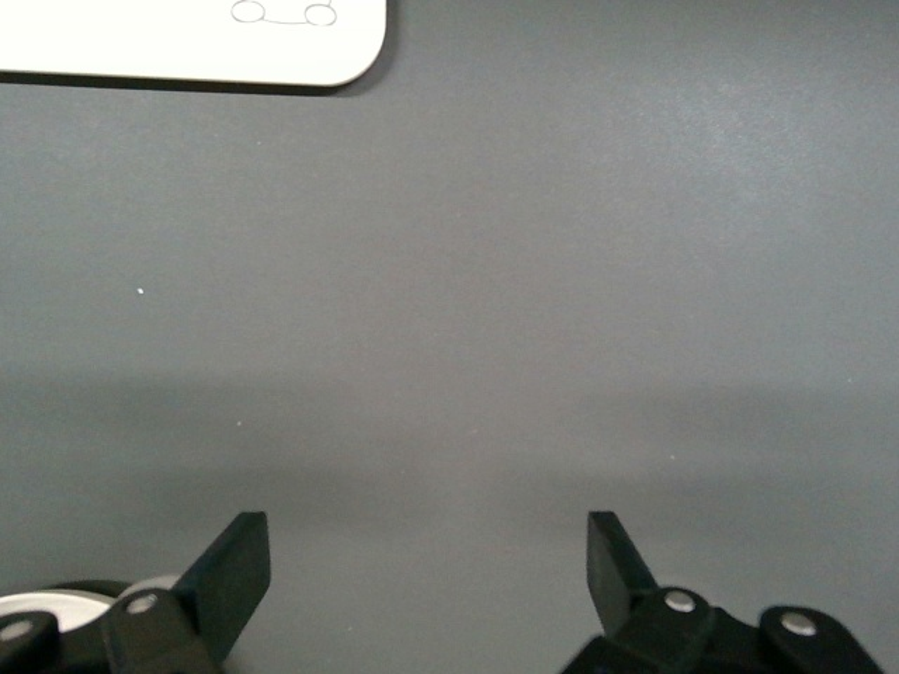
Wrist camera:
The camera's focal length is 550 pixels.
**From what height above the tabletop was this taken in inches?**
13.3 inches.

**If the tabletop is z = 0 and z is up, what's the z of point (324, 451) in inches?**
0.0 inches.

